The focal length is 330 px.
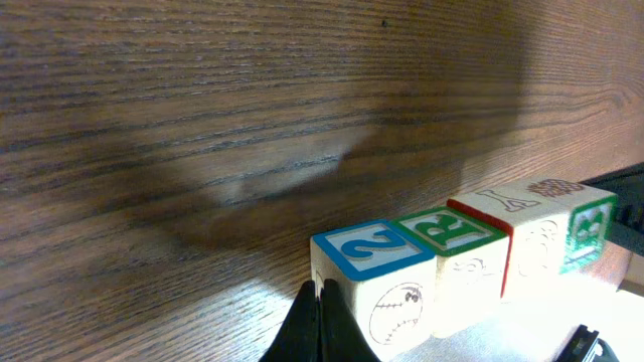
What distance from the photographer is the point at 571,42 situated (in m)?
0.22

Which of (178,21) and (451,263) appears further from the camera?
(451,263)

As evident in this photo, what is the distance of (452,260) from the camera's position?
0.314 ft

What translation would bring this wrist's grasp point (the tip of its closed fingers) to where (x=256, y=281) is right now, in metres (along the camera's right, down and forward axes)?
(-0.020, -0.003, 0.006)

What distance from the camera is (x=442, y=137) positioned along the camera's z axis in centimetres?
14.9

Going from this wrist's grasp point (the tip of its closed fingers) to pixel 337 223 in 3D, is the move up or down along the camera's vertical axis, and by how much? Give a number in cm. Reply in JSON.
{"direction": "up", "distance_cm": 1.9}

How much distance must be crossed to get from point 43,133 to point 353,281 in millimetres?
75

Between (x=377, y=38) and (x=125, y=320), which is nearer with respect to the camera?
(x=125, y=320)

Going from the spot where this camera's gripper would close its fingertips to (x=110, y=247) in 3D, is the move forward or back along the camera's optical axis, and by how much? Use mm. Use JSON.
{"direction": "back", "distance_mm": 21}

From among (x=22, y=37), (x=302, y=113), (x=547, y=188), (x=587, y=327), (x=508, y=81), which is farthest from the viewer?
(x=587, y=327)

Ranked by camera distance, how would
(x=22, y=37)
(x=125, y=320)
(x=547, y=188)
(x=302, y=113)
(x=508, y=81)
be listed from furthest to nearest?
1. (x=508, y=81)
2. (x=547, y=188)
3. (x=302, y=113)
4. (x=125, y=320)
5. (x=22, y=37)

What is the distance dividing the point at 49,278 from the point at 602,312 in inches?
31.04

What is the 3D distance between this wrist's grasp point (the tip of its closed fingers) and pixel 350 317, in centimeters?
2.4

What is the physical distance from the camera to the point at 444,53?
0.14 m

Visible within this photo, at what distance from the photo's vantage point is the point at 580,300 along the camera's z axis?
0.44 meters

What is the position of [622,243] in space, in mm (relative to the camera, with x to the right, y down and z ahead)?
(135, 28, 146)

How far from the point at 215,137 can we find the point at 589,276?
1.765 feet

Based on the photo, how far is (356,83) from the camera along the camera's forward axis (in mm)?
110

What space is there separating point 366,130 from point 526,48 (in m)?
0.13

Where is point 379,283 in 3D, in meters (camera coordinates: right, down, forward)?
(0.015, 0.027, 0.085)

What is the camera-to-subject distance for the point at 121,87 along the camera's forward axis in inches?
2.75

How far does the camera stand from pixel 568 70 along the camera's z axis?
0.755ft

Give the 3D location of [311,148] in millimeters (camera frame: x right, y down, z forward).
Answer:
(-4, -11, 104)

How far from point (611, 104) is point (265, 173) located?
1.262 feet

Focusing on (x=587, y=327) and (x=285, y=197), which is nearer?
(x=285, y=197)

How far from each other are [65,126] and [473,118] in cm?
16.1

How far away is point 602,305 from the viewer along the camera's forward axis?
1.847ft
